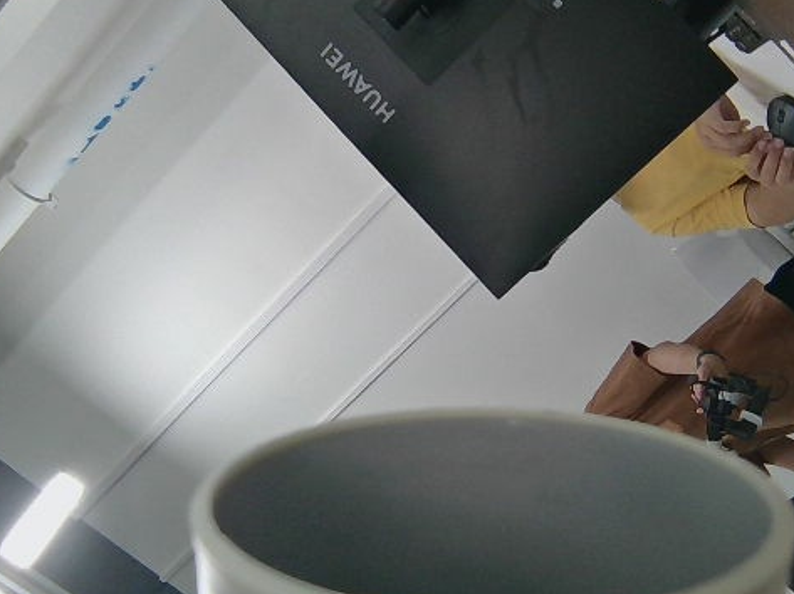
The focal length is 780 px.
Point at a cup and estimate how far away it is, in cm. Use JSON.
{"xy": [425, 564], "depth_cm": 14.9}
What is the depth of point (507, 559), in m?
0.149
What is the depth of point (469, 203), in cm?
79.7
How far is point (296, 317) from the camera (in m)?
2.784
